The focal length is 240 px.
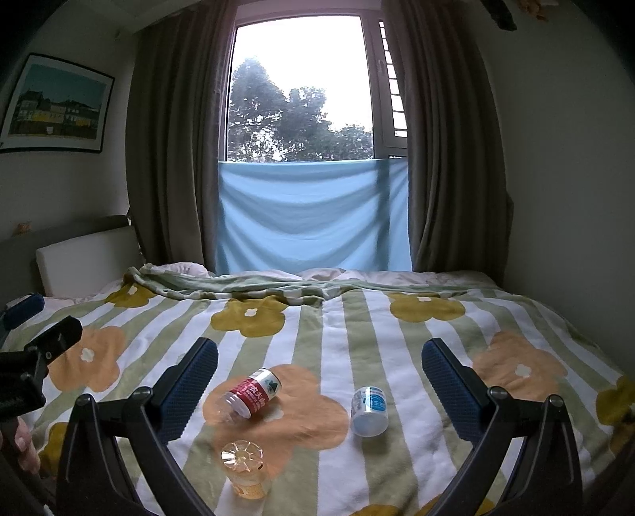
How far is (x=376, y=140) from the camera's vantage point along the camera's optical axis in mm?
1156

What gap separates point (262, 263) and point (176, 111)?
98.7 cm

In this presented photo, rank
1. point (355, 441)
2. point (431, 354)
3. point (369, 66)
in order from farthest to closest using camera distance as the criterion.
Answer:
point (369, 66)
point (355, 441)
point (431, 354)

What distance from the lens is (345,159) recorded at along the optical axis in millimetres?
1234

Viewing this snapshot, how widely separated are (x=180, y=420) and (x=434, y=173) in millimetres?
1196

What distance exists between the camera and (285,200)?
1.246m

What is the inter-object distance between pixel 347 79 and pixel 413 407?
5.090ft

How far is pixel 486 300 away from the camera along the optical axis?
65.8cm

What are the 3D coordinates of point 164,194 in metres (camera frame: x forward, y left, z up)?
(1.044, 0.795, 0.399)

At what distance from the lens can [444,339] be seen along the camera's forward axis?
540 millimetres

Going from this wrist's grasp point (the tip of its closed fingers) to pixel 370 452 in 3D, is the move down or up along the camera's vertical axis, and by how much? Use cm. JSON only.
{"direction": "down", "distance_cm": 24.3}

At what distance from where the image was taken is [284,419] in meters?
0.375

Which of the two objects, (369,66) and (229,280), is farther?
(369,66)

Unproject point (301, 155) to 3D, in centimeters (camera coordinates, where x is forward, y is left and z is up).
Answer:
(123.3, 8.7, 63.4)

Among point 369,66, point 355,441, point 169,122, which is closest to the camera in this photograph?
point 355,441

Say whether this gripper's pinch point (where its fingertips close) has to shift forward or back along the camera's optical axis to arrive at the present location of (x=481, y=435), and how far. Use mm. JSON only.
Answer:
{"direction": "back", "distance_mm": 78}

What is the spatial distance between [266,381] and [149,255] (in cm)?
113.1

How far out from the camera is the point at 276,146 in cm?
121.9

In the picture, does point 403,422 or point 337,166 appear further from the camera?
point 337,166

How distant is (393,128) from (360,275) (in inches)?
33.31

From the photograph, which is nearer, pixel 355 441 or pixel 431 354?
pixel 431 354

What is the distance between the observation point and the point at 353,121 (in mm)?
1174

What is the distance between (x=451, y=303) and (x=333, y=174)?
2.876ft

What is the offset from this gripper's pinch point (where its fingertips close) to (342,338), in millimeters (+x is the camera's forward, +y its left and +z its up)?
(484, -64, -137)

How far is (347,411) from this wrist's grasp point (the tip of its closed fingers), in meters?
0.345

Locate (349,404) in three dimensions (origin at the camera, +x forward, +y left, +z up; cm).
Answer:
(40.8, -5.9, -24.9)

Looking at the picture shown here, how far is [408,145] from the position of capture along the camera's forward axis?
103.5 centimetres
